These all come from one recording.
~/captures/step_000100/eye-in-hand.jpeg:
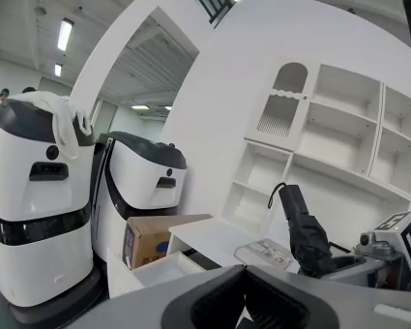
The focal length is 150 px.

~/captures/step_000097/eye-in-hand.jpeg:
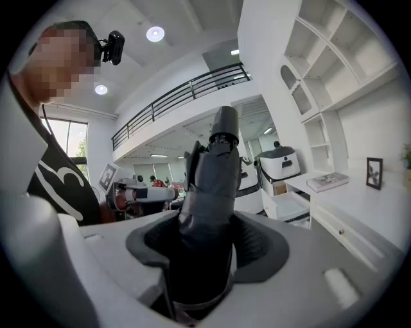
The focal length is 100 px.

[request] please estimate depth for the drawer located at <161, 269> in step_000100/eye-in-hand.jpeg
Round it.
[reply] 0.51 m
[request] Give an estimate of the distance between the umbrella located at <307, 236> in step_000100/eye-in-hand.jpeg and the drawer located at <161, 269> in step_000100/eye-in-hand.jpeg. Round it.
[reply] 0.59 m
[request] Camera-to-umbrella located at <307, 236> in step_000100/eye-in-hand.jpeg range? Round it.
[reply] 0.14 m
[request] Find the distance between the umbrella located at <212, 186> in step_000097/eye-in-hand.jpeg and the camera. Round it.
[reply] 0.09 m
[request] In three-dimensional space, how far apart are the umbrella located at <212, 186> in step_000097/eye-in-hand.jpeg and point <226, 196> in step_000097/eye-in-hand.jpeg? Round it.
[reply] 0.02 m
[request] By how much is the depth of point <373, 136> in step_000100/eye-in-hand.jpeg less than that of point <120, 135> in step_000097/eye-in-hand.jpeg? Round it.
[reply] 3.06 m
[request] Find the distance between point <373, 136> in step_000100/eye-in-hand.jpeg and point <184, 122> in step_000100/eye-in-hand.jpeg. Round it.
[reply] 1.57 m
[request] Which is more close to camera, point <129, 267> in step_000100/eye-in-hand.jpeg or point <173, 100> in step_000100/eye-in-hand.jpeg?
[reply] Point <129, 267> in step_000100/eye-in-hand.jpeg
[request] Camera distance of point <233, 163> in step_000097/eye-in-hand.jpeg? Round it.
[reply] 0.10 m
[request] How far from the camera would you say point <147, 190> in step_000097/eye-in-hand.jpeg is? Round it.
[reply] 0.16 m
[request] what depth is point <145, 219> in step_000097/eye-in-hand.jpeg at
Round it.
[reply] 0.07 m
